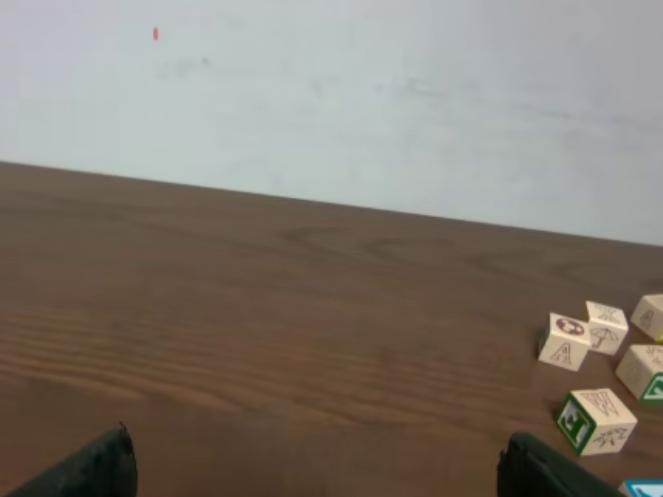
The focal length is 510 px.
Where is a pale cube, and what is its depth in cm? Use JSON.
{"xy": [597, 420], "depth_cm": 30.5}
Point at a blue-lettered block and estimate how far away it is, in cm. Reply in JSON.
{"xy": [659, 496], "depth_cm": 26.2}
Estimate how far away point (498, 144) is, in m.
0.568
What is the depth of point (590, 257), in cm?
56.9
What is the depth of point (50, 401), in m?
0.308
